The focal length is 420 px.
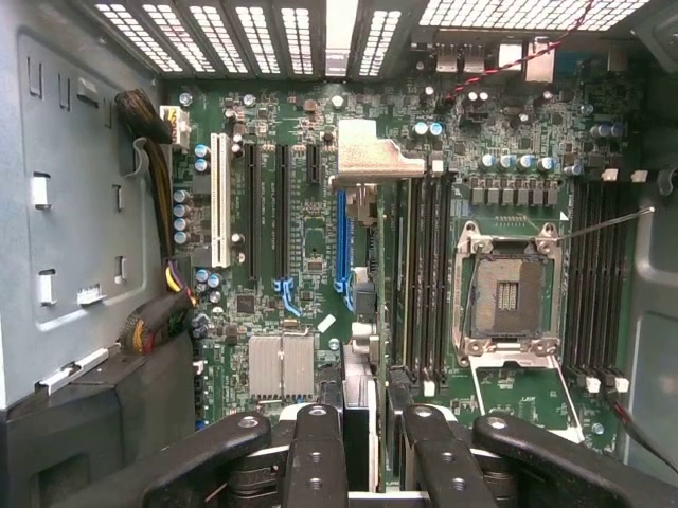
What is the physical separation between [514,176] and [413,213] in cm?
7.5

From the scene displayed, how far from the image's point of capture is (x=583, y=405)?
0.994ft

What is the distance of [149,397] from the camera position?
20.3cm

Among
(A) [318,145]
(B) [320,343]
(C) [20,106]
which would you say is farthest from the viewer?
(B) [320,343]

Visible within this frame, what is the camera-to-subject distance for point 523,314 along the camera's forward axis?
292 mm

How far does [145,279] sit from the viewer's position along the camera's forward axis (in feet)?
0.841

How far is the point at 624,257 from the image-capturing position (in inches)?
11.49

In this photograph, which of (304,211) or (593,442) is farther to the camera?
(593,442)

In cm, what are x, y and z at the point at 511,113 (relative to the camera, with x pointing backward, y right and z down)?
(-28.1, 11.8, -9.9)

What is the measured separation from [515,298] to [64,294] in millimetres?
269

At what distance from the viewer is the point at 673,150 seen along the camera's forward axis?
266mm

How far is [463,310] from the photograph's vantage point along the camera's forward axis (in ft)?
0.955

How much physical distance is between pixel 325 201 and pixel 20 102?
0.563ft

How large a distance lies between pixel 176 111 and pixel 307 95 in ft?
0.276

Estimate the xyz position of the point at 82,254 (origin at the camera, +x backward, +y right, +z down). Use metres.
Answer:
(-0.190, -0.117, -0.002)

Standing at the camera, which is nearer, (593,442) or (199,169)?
(199,169)

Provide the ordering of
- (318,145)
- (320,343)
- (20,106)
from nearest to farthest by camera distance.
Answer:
(20,106) → (318,145) → (320,343)

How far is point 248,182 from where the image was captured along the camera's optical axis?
277 mm

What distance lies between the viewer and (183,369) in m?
0.250

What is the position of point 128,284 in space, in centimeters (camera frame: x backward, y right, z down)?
(-23.5, -11.9, 1.4)

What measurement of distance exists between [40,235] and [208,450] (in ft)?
0.415

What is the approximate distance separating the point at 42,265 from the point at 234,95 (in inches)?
6.49

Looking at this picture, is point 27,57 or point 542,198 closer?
point 27,57
